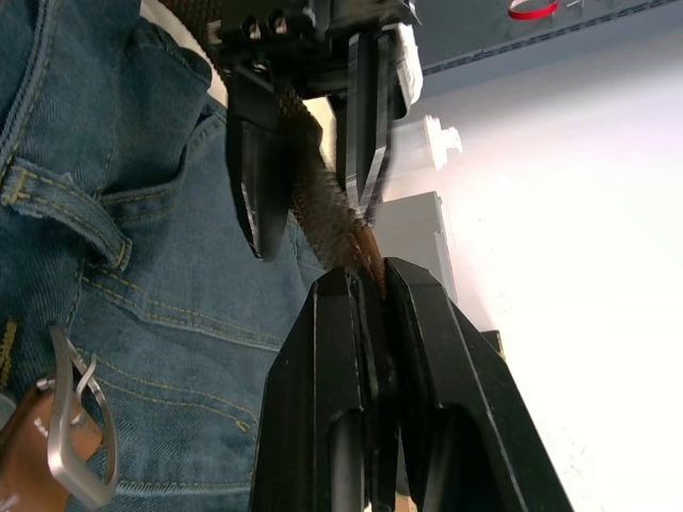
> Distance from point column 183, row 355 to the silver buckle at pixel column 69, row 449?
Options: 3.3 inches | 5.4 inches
3.3 inches
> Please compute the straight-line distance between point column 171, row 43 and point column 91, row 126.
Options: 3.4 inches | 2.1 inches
3.4 inches
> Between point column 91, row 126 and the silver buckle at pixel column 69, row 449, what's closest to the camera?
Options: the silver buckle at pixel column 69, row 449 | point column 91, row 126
the silver buckle at pixel column 69, row 449
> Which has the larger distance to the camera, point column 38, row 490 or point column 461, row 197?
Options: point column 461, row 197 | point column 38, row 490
point column 461, row 197
